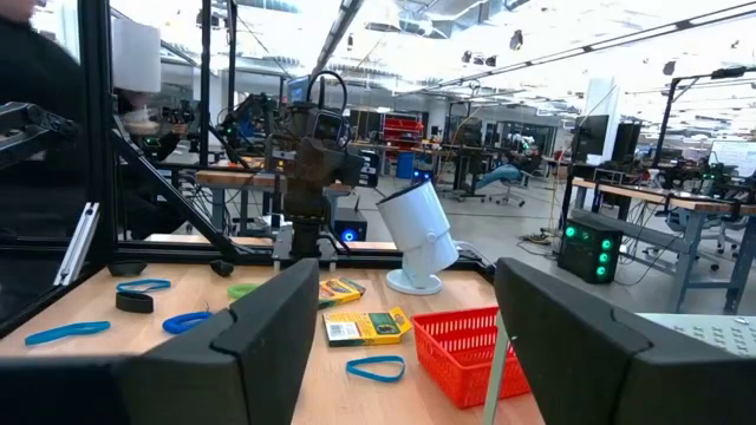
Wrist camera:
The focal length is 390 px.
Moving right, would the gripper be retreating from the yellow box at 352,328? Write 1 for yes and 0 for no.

1

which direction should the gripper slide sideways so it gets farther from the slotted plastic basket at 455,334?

Left.

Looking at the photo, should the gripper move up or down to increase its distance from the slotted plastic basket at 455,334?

Up.

